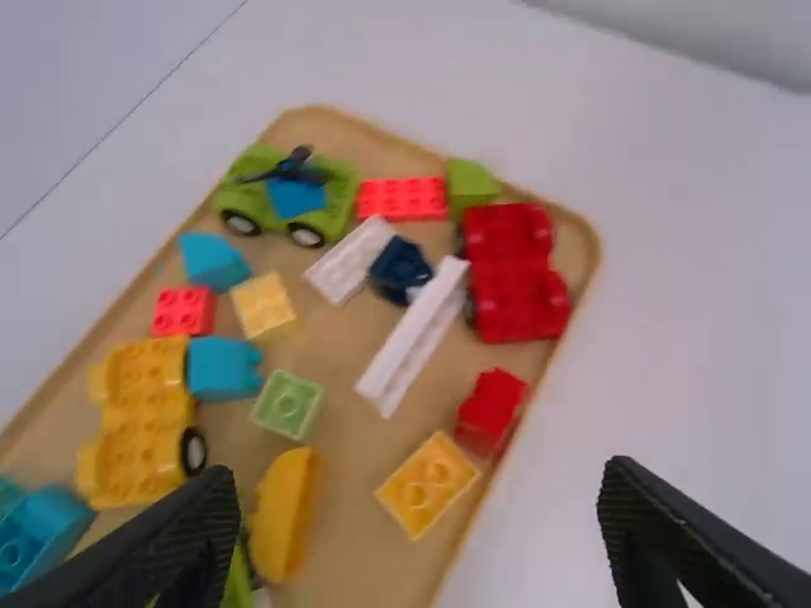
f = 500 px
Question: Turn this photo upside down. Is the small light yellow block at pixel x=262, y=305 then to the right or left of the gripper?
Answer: Right

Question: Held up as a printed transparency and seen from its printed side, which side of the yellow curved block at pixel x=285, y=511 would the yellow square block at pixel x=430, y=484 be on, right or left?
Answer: Right

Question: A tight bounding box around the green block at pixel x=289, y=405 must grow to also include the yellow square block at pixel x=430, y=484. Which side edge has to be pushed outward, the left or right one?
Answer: Right

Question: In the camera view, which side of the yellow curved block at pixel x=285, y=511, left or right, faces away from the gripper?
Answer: Left

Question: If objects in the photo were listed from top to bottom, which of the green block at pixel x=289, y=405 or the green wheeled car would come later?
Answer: The green block

